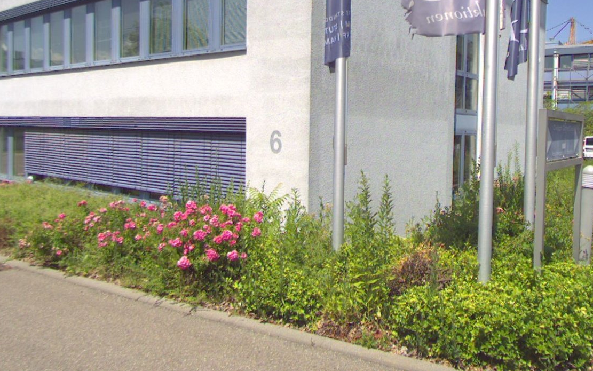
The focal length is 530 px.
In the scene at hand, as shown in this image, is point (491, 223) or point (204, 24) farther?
point (204, 24)

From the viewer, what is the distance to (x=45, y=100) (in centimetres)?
1548

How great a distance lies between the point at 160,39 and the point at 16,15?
702cm

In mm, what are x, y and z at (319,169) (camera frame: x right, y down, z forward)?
(419, -273, 9281)

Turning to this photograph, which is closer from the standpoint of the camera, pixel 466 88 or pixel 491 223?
pixel 491 223

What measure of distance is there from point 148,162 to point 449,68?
7477 millimetres

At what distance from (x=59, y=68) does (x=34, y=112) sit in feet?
6.07

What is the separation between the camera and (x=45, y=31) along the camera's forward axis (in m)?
15.6

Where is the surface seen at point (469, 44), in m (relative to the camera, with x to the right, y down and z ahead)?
(4.84, -3.79, 14.26)

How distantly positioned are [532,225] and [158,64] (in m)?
8.85

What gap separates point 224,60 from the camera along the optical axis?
1034cm

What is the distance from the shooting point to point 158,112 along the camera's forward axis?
11879mm

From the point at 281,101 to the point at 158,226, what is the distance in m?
3.41

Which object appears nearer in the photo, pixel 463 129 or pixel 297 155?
pixel 297 155

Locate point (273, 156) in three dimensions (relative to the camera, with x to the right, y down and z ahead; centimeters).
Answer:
(-40, -50, 962)

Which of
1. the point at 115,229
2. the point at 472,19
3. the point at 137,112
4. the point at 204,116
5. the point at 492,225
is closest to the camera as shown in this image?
the point at 472,19

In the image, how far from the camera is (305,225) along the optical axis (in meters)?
6.79

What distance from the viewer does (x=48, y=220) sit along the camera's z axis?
749cm

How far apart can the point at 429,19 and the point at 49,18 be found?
46.4 ft

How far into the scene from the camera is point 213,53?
34.6 feet

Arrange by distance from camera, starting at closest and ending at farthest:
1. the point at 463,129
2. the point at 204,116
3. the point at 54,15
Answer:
the point at 204,116
the point at 463,129
the point at 54,15

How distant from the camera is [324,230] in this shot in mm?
9415

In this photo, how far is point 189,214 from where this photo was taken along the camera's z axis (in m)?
5.74
